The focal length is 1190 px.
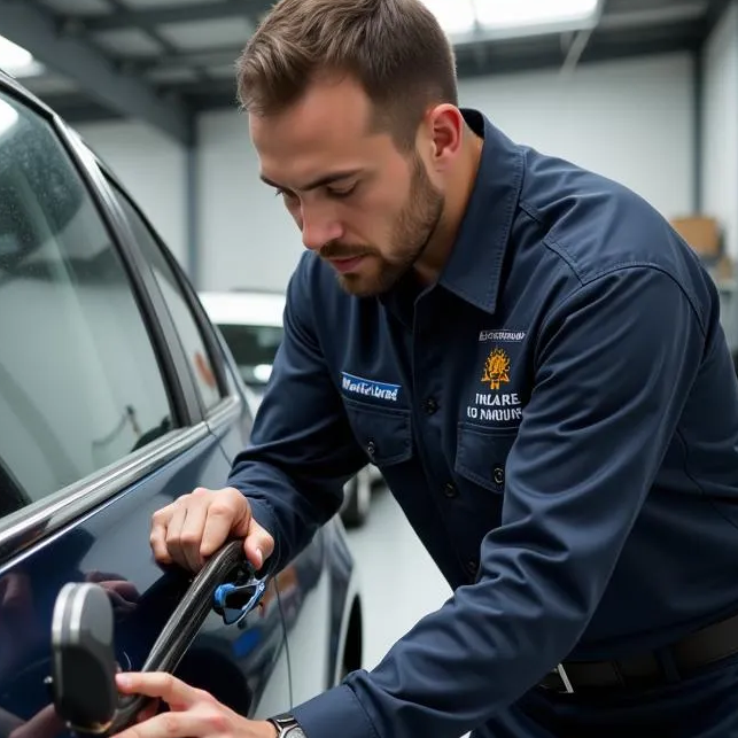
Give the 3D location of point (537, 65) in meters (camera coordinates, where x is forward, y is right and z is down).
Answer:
(14.69, 2.03, -3.65)

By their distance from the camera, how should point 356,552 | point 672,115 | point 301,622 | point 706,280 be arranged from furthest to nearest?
point 672,115 > point 356,552 > point 301,622 > point 706,280

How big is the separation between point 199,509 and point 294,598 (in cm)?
48

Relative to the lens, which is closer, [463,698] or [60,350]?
[463,698]

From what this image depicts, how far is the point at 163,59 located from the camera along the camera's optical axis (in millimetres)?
13911

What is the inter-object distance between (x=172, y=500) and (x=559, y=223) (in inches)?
21.6

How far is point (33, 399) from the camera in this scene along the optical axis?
1.27 m

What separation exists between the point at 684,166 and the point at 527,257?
13.6 meters

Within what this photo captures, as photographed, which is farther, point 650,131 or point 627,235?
point 650,131

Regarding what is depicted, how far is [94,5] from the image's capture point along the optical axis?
1158 cm

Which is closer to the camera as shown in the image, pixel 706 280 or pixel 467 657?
pixel 467 657

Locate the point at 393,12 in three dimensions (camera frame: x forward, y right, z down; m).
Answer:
(1.35, 0.03, -0.40)

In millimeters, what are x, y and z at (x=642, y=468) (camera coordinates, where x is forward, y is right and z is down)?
(1245, 282, 104)

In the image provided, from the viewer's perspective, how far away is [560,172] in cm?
148

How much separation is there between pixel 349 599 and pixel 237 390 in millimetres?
460

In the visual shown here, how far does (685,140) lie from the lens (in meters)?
14.3

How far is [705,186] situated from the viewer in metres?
13.9

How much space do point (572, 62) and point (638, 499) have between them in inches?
537

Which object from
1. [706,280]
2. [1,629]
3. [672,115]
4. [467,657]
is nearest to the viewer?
[1,629]

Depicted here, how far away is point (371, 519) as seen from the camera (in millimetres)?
7585

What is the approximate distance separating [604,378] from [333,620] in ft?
3.20

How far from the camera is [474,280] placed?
141 centimetres

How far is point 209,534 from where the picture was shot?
1.23m
